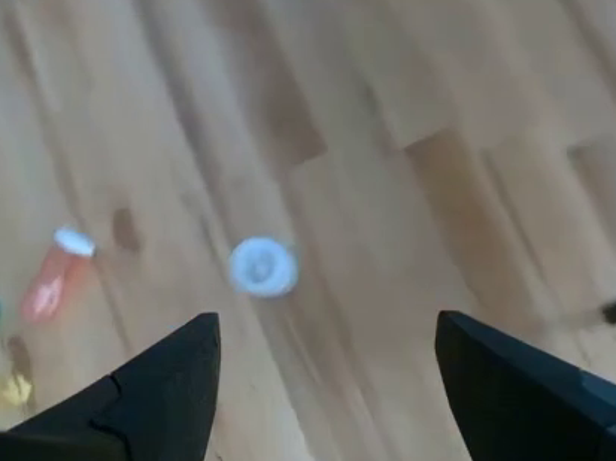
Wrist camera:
How far must I translate sideways so my jaws align with the pale round cap @ (261, 257)? Use a full sentence.
Laterally, the pale round cap @ (261, 257) lies away from the gripper tips by 27 millimetres to the left.
How far should I advance the hand so its fingertips are level with the pale round cap @ (261, 257)? Use a full sentence.
Ignoring sideways offset, the pale round cap @ (261, 257) is ahead of the fingertips along the tool axis by 151 millimetres.
